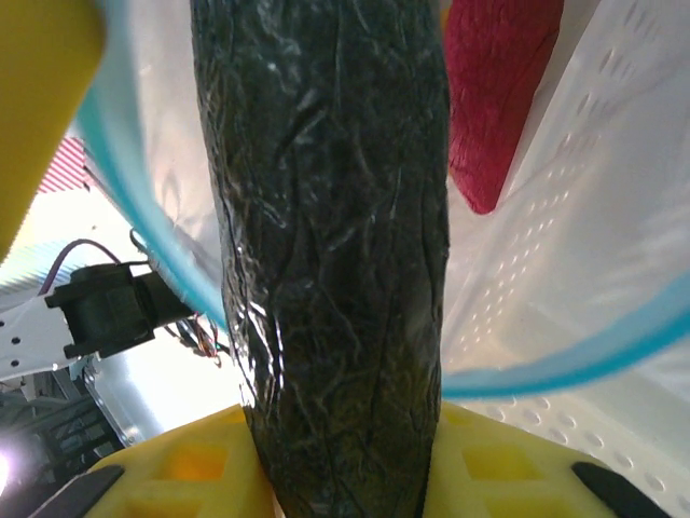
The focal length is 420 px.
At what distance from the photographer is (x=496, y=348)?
0.27m

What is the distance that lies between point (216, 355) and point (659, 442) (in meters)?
0.43

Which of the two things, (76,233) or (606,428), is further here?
(76,233)

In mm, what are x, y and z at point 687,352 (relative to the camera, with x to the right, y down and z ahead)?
(169, 45, 204)

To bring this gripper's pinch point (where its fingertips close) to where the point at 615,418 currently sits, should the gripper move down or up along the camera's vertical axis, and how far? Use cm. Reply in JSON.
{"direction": "down", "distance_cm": 5.2}

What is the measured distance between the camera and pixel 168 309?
44.5cm

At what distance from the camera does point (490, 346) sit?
0.895ft

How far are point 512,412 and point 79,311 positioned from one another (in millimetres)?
365

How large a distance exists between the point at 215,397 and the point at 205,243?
0.21 meters

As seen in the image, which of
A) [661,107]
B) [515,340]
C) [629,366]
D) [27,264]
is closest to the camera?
[661,107]

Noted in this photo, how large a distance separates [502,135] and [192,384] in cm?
53.6

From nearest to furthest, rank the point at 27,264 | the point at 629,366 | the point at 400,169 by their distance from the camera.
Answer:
the point at 400,169
the point at 629,366
the point at 27,264

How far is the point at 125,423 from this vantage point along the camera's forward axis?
2.723 feet

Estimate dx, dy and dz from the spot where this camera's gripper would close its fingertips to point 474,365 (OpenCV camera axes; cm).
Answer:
(8.9, 3.5, 19.1)

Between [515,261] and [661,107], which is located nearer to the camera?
[661,107]

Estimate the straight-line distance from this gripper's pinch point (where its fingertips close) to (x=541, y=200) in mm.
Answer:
190

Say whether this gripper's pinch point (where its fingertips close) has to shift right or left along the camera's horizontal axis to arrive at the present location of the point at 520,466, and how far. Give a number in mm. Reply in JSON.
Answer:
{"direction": "right", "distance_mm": 28}

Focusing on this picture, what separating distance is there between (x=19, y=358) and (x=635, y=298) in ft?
1.44

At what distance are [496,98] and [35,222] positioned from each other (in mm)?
697

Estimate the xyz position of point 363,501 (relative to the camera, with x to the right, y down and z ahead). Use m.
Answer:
(0.004, 0.038, 0.067)

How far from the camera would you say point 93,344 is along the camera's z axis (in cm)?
37.8

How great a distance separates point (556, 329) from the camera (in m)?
0.24

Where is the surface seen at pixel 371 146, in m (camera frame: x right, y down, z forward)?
(0.004, -0.014, 0.053)

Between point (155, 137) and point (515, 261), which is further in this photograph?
point (155, 137)

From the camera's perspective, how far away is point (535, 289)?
9.66 inches

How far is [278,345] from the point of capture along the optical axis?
0.198 ft

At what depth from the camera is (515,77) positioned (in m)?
0.17
